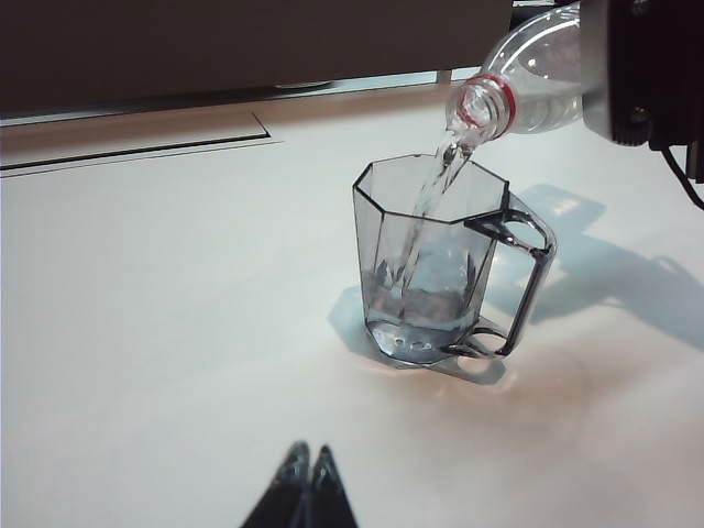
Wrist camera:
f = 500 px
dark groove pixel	(133, 151)
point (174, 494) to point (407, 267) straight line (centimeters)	15.2
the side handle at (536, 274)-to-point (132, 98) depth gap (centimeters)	40.6
